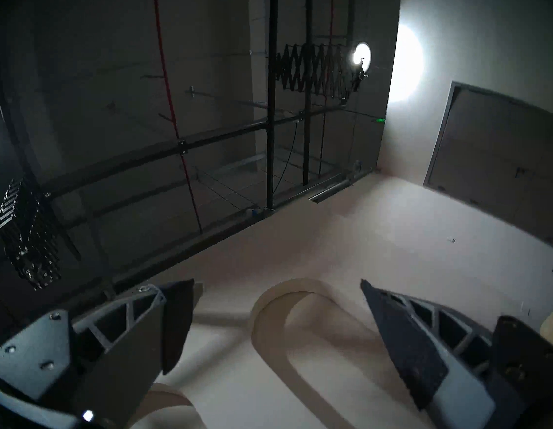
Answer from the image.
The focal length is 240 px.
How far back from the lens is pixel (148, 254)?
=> It's 3.444m away.
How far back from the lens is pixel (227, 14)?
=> It's 2.596m away.
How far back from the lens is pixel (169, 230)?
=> It's 3.824m away.
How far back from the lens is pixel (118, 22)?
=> It's 1.981m away.
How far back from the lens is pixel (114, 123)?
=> It's 2.498m away.
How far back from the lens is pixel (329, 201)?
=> It's 3.288m away.
